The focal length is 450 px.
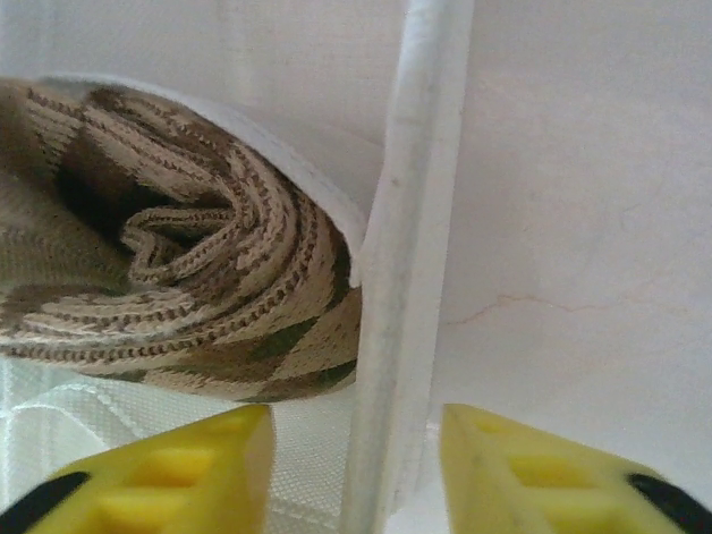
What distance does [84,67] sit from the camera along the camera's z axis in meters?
0.17

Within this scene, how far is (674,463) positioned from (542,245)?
0.274 ft

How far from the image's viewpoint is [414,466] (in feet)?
0.55

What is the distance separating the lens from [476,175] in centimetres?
14.4

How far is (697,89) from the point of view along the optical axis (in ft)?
0.41

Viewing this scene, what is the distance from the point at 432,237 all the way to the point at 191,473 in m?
0.10

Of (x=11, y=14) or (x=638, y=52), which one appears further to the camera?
(x=11, y=14)

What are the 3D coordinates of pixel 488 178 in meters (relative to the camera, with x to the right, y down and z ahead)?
(0.043, -0.028, 0.144)

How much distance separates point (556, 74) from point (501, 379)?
0.10 meters

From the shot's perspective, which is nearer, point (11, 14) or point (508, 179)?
point (508, 179)

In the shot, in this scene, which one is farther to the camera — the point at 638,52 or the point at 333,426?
the point at 333,426

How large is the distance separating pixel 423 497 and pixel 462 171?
122 millimetres

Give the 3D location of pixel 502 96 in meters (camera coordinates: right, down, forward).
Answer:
(0.046, -0.053, 0.138)

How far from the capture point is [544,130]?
0.14 metres

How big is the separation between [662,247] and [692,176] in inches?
0.86

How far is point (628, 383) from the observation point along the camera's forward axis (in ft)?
0.47

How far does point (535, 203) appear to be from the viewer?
0.464ft

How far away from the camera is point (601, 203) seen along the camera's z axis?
0.449ft

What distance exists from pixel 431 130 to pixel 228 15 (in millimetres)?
84

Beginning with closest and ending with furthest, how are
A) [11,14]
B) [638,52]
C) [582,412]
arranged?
[638,52] < [582,412] < [11,14]

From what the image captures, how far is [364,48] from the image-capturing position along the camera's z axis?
14.6 cm

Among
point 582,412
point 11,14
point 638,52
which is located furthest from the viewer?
point 11,14

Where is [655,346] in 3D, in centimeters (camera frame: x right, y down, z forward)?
(9.5, 2.5, 14.0)
